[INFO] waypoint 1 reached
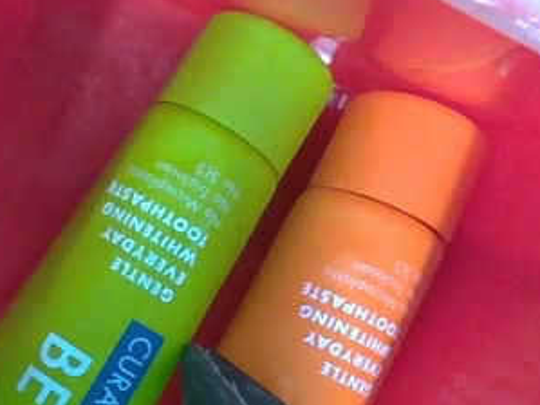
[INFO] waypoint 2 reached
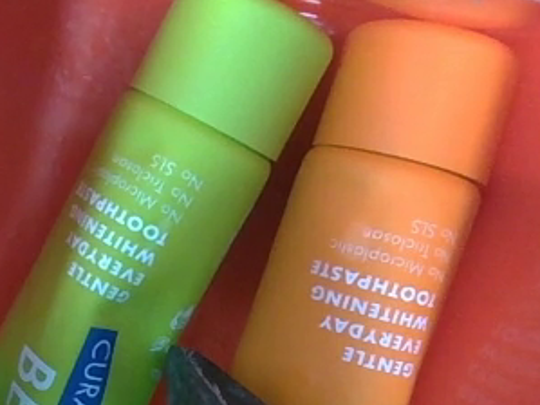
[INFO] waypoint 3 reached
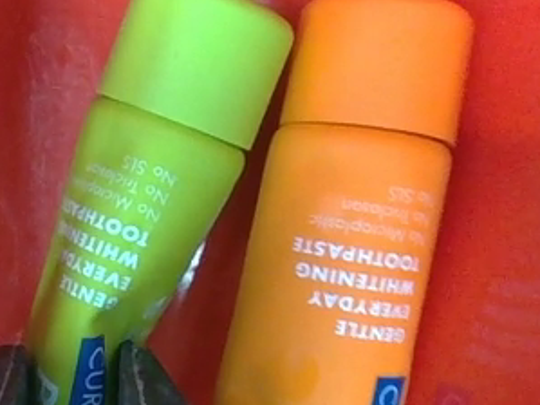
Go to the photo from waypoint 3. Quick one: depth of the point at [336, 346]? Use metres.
0.122
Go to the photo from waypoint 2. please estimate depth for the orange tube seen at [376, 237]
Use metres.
0.126
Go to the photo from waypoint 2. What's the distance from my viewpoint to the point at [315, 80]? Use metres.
0.134
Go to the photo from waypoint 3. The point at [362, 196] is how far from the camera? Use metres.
0.123
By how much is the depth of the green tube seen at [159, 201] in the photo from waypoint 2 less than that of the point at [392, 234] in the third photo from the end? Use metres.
0.027
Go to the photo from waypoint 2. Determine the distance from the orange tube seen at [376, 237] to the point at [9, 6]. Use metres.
0.078
